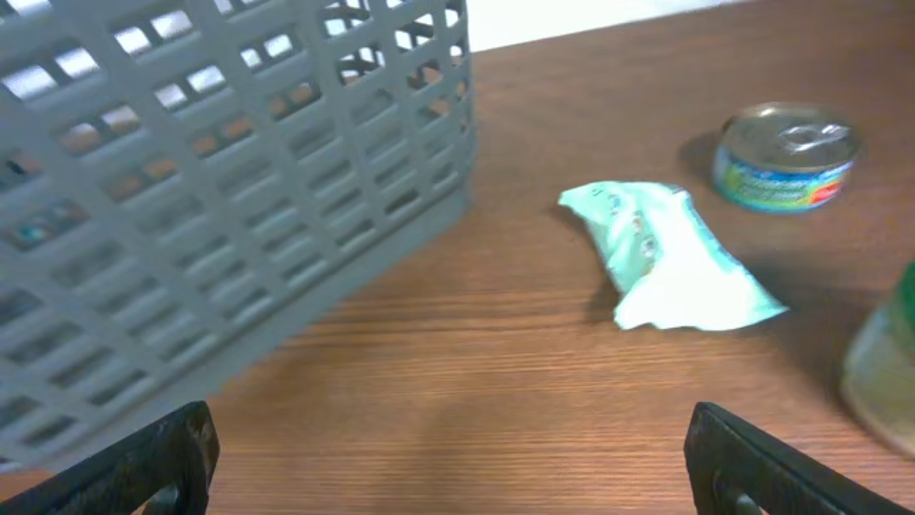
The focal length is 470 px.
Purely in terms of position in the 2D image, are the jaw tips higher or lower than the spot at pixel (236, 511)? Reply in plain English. The jaw tips are higher in the 2D image.
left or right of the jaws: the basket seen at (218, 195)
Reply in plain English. Left, as far as I can tell.
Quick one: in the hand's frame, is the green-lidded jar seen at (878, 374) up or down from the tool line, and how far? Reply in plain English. Go 4.8 cm down.
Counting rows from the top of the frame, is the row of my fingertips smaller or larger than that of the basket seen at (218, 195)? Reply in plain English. The row number is larger for the fingertips.
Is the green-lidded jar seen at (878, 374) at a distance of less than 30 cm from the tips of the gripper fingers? Yes
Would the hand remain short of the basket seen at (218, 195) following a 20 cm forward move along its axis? No
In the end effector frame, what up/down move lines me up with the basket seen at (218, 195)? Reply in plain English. Around 0.7 cm up, I think.
